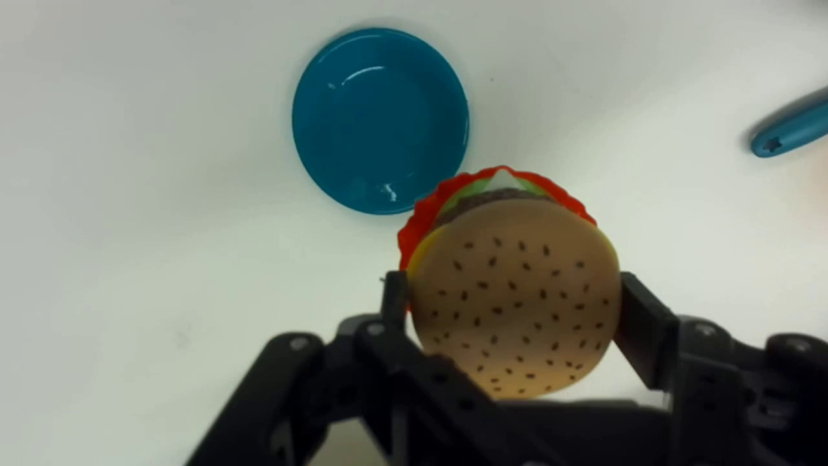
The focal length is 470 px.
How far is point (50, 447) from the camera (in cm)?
36.5
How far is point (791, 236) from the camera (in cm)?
25.4
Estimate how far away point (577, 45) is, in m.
0.24
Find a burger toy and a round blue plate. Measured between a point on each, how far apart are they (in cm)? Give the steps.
Burger toy: pixel (511, 310), depth ~ 13.7 cm
Round blue plate: pixel (381, 123), depth ~ 26.3 cm
Difference across the image ~ 9.6 cm
Depth difference = 26.3 - 13.7 = 12.6 cm
Straight-line distance = sqrt(difference across the image**2 + depth difference**2) = sqrt(9.6**2 + 12.6**2) = 15.8 cm
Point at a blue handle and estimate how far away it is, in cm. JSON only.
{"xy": [792, 130], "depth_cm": 23.3}
